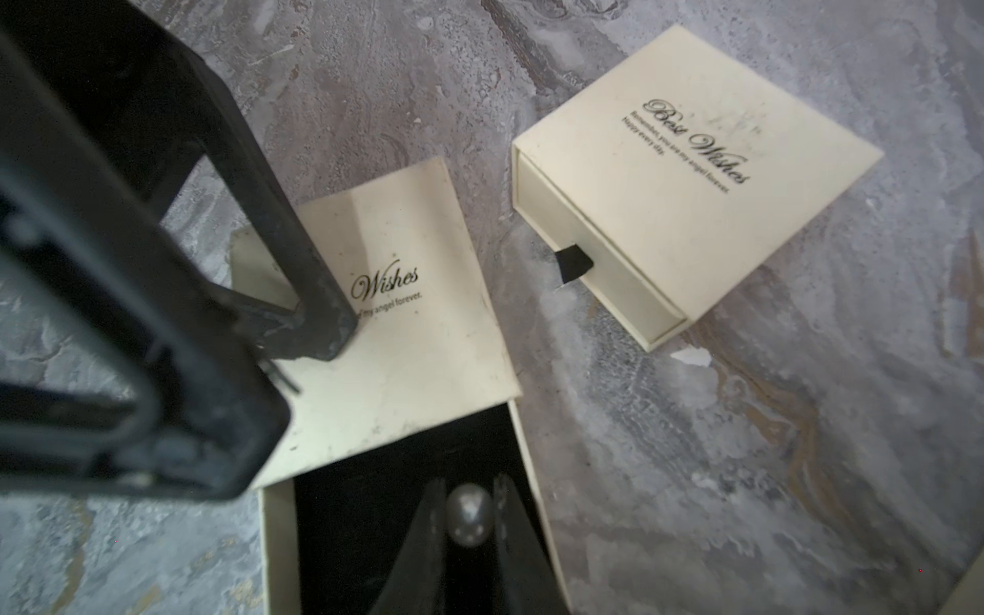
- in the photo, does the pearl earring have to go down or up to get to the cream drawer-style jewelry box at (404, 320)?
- up
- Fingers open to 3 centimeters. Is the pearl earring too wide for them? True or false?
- false
